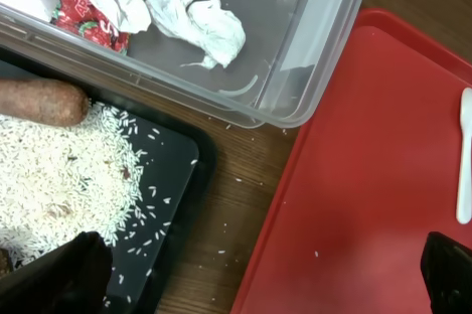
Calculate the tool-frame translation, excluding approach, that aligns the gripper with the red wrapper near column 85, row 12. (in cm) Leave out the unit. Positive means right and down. (-13.7, -4.7)
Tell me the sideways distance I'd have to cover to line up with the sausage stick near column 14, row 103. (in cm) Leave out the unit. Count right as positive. -17.4
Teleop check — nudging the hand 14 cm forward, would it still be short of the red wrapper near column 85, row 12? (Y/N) Y
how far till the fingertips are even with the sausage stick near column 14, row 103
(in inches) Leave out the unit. 5.5
